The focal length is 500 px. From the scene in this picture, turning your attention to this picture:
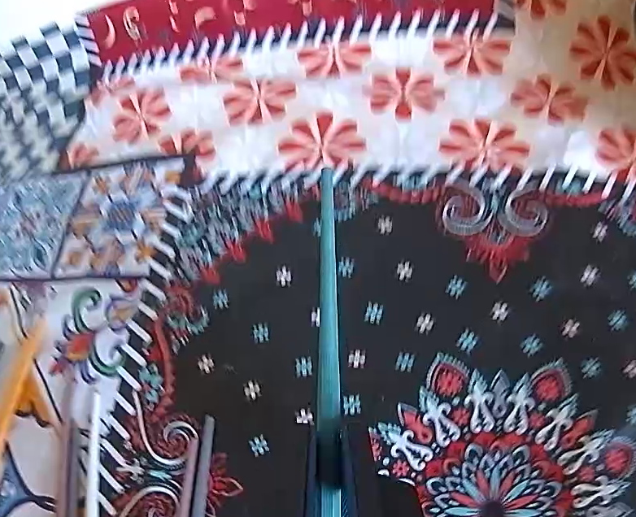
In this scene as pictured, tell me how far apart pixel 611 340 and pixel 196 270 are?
16.7cm

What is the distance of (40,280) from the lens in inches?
8.97

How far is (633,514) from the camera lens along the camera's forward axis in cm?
12.5

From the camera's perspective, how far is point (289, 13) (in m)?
0.259

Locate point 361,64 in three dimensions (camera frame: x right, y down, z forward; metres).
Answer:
(0.023, -0.104, 0.253)

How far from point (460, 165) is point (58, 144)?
0.780 ft

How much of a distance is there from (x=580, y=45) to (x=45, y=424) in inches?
12.45

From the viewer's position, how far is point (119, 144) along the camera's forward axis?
26.5 centimetres

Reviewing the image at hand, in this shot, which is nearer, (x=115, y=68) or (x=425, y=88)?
(x=425, y=88)

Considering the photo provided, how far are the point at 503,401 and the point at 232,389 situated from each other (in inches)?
3.81

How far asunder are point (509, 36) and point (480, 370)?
176mm

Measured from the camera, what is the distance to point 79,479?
6.69 inches

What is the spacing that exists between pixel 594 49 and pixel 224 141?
199 mm

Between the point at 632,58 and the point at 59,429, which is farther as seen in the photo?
the point at 632,58

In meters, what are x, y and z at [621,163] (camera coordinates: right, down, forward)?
(0.136, -0.046, 0.194)

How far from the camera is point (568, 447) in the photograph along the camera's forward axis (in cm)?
14.2

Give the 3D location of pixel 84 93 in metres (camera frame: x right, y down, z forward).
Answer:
(-0.154, -0.114, 0.298)

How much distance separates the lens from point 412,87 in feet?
0.783

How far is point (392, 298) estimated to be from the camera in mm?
183

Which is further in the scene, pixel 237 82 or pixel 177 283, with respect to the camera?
pixel 237 82

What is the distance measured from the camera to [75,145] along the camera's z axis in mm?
275

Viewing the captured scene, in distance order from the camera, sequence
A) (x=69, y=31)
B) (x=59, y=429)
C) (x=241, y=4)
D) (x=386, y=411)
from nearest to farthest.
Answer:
(x=386, y=411)
(x=59, y=429)
(x=241, y=4)
(x=69, y=31)

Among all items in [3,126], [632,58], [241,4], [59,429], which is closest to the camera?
[59,429]
